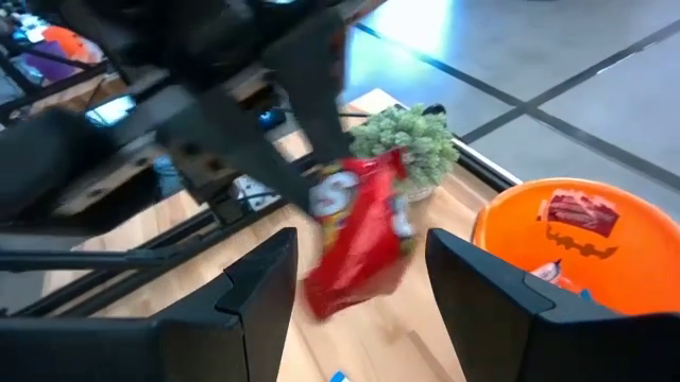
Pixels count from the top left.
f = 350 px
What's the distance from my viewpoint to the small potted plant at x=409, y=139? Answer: ~0.459 meters
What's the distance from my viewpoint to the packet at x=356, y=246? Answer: ~0.095 meters
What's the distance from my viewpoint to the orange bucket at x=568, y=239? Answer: ~0.384 meters
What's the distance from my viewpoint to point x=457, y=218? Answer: ~0.510 meters
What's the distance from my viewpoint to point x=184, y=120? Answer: ~0.106 meters
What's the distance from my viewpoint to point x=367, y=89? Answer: ~2.457 meters
